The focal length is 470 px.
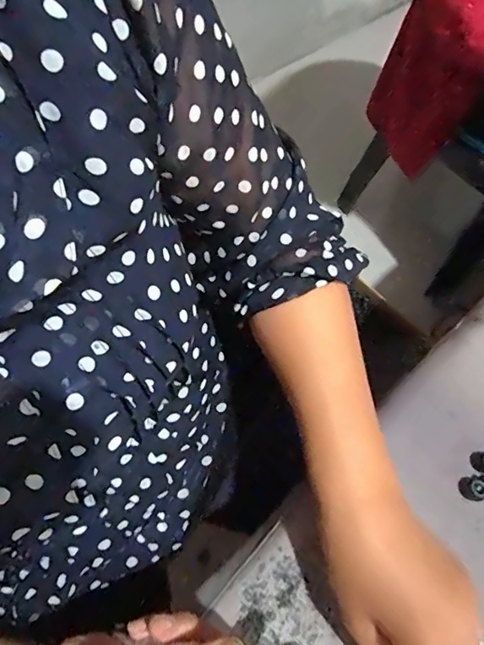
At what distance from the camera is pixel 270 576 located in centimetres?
33.2

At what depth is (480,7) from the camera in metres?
0.57

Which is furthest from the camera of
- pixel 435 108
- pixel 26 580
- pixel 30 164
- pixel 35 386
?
pixel 435 108

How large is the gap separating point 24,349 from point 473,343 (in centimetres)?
36.8

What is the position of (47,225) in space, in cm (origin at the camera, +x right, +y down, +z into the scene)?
(-7.9, -4.0, 18.6)

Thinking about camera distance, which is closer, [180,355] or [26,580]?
[180,355]

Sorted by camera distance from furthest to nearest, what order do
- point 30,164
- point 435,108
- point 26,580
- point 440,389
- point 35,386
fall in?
1. point 435,108
2. point 440,389
3. point 26,580
4. point 35,386
5. point 30,164

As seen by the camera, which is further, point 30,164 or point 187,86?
point 187,86

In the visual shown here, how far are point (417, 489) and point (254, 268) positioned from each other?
20.6cm

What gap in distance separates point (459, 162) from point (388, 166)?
155 mm

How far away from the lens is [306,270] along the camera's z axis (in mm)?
327

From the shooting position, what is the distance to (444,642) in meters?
0.26

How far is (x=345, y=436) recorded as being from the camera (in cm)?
30.9

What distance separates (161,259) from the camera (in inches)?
10.34

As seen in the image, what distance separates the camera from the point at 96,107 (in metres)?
0.18

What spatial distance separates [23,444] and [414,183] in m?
0.93

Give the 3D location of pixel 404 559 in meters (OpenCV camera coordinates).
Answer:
(0.091, 0.132, 0.278)

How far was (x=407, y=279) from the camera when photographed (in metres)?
1.11

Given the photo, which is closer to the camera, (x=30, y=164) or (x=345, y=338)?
(x=30, y=164)

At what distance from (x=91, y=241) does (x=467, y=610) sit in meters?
0.27

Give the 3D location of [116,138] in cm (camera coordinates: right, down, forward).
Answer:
(-5.3, -7.7, 19.0)

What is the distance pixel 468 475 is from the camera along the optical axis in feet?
1.21

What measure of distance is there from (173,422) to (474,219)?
2.617 feet
